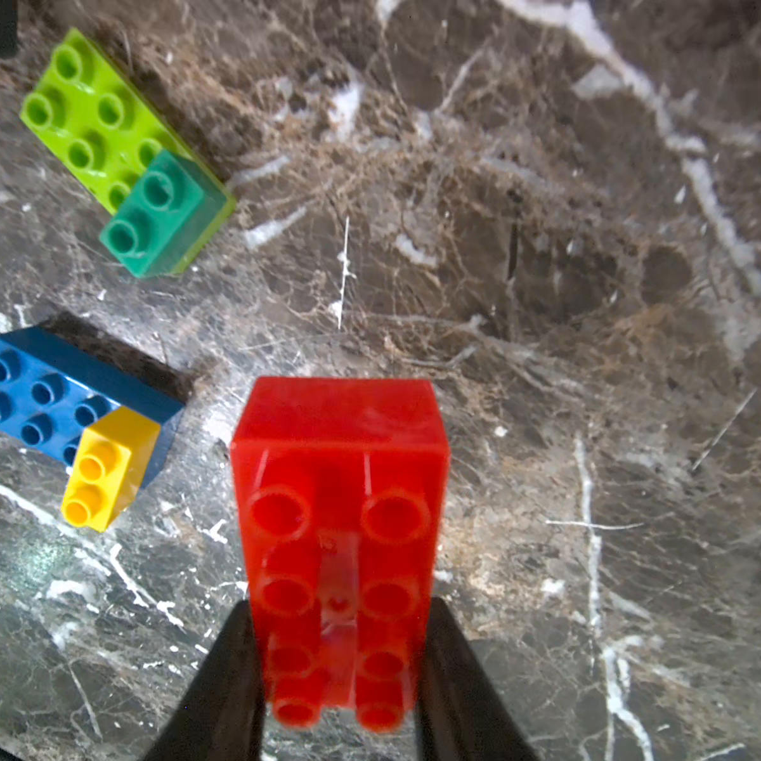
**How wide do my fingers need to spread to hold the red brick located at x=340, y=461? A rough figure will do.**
Around 3 cm

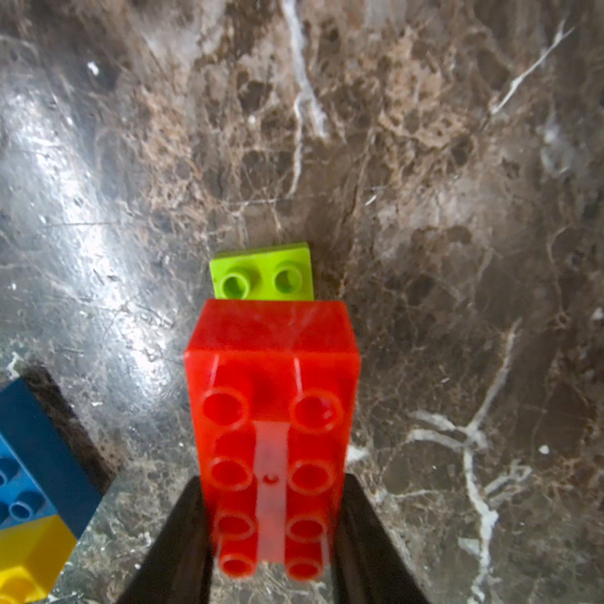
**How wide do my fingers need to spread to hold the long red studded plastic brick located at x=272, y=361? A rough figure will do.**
Around 3 cm

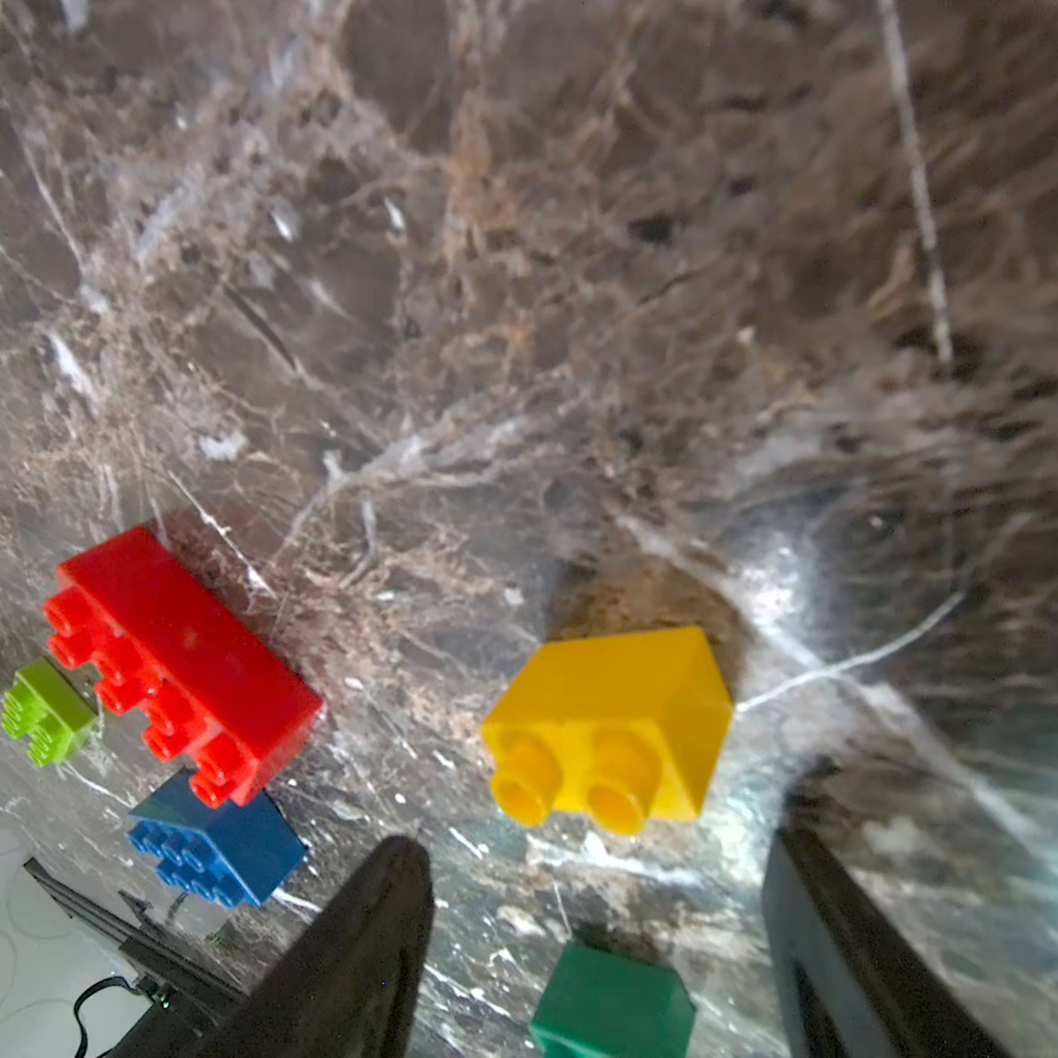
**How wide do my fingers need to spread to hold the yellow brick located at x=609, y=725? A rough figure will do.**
Around 4 cm

